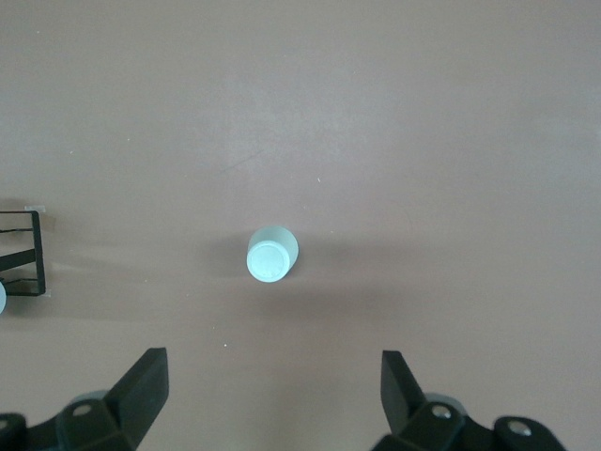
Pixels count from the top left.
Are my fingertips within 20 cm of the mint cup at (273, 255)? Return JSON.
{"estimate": false}
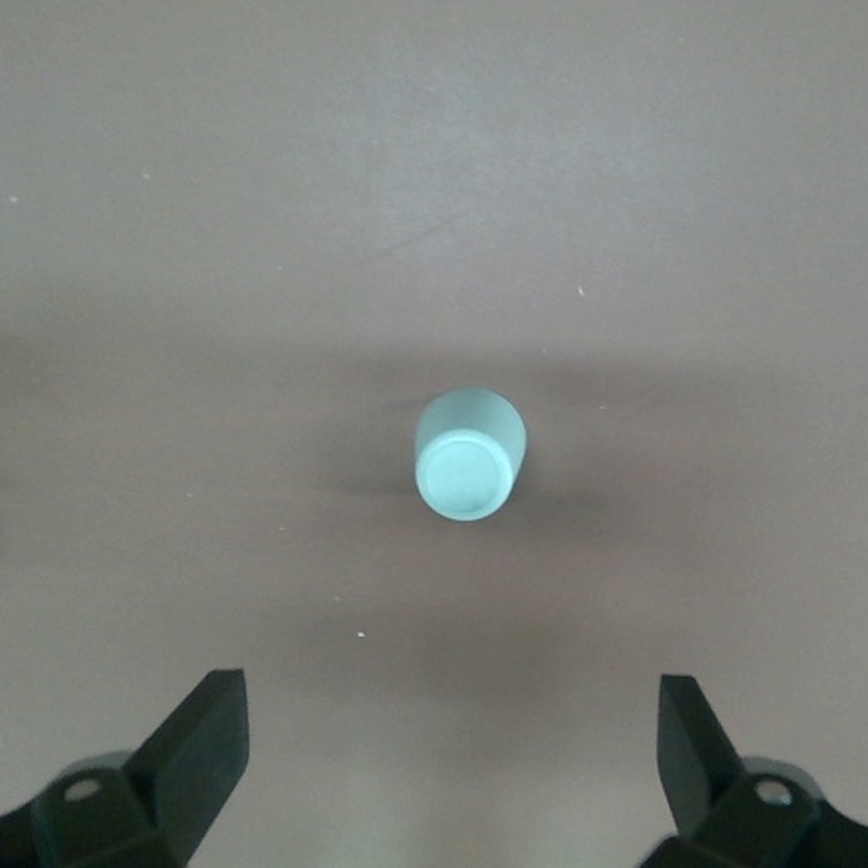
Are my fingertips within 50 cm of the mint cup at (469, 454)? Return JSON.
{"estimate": true}
